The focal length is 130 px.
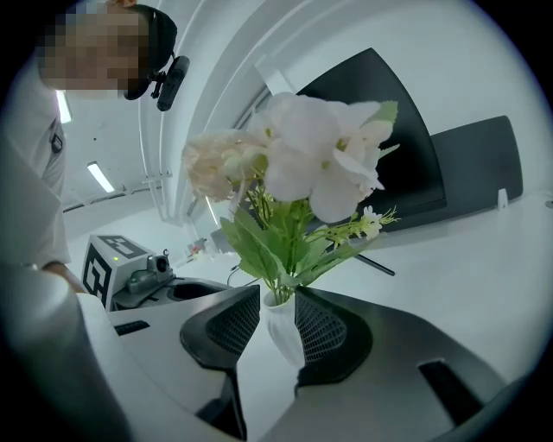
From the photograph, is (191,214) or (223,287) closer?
(223,287)

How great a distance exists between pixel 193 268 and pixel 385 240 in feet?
4.80

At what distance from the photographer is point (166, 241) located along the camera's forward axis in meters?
2.66

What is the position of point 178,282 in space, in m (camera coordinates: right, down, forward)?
(-0.128, 0.082, 0.136)

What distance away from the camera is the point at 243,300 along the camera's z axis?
0.08 meters

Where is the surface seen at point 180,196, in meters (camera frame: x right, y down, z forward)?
(-1.787, -0.428, 2.062)

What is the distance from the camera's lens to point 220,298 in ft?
0.25

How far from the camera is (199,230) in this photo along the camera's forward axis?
2611mm

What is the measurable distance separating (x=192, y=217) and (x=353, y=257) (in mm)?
3214

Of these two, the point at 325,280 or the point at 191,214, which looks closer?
the point at 325,280

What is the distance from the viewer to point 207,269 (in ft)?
2.79

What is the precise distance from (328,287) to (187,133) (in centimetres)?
155.6

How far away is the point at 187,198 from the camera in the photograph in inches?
83.82

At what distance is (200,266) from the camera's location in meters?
1.05

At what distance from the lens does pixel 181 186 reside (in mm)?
1776

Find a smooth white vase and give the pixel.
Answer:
(282, 332)

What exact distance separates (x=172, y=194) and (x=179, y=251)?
1.48 meters
